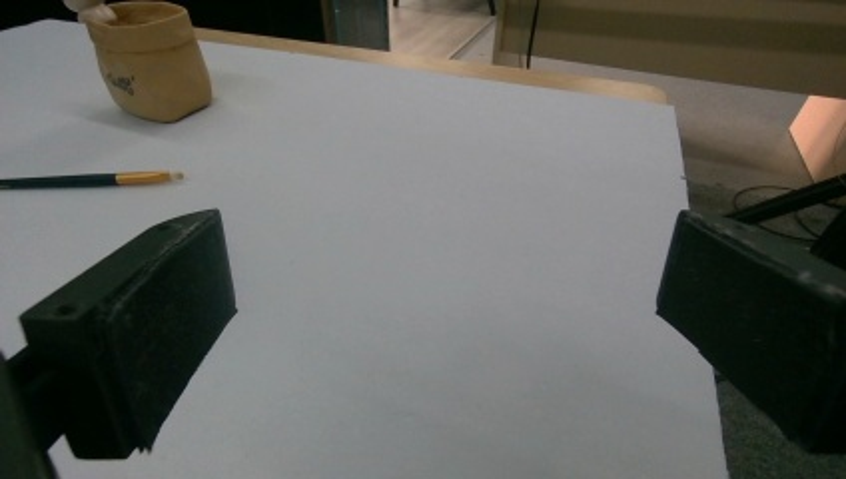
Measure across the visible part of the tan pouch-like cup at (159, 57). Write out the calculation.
Actual span ≈ 7.8 cm
Endpoints: (102, 75), (198, 46)
Span in pixels = √((198 - 102)² + (75 - 46)²) = 100 px
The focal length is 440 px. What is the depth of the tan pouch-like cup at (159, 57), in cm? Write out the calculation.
Depth = focal length × actual span / span in pixels = 440 × 7.8 / 100 = 34.3 cm
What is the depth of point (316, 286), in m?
0.224
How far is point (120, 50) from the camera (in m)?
0.324
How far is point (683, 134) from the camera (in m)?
1.787
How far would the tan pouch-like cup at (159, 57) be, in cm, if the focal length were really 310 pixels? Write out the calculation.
Depth = focal length × actual span / span in pixels = 310 × 7.8 / 100 = 24.2 cm
